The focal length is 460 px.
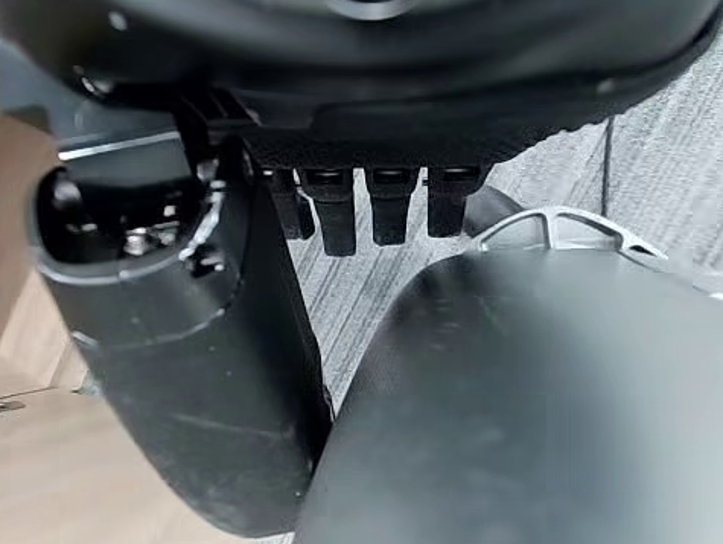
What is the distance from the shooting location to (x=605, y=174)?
1.647 feet

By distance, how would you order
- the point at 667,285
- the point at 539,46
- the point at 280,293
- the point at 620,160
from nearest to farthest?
the point at 539,46, the point at 280,293, the point at 667,285, the point at 620,160

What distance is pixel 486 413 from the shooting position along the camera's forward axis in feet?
0.204

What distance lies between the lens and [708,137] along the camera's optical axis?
48.5 centimetres

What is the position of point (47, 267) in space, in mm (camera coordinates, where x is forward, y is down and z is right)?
(52, -1, -36)

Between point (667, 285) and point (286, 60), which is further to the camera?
point (667, 285)

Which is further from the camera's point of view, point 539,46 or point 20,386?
point 20,386

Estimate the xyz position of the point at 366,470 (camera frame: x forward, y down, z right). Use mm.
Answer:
(62, 27, 1)

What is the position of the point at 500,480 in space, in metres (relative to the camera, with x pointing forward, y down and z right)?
(0.052, 0.024, 0.016)

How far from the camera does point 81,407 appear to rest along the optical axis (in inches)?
23.04

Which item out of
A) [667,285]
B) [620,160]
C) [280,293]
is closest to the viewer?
[280,293]

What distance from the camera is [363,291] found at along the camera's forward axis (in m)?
0.565

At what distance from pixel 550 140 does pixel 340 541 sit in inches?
21.07

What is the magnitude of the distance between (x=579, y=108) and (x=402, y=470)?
1.94 inches

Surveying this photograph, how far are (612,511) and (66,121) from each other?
7.1cm

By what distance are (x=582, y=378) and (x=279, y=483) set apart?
54 mm

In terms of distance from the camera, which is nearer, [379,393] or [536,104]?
[536,104]

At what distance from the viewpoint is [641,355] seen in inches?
2.51

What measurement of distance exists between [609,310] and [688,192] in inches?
20.11

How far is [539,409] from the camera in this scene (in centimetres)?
6.1

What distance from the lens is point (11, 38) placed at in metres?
0.046

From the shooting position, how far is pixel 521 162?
1.708 feet

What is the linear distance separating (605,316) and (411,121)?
0.047 meters
